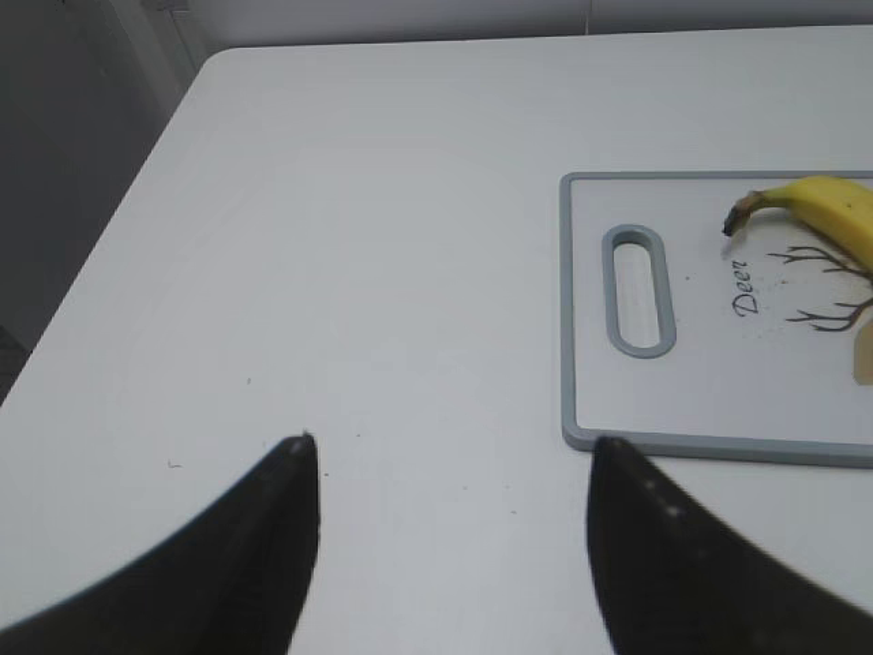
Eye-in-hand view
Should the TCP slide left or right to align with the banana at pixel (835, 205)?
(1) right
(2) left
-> (1)
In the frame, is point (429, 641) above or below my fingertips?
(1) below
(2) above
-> (1)
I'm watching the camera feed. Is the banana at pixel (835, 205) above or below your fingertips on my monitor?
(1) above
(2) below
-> (1)
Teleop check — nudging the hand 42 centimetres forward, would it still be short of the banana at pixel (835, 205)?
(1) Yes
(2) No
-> (2)
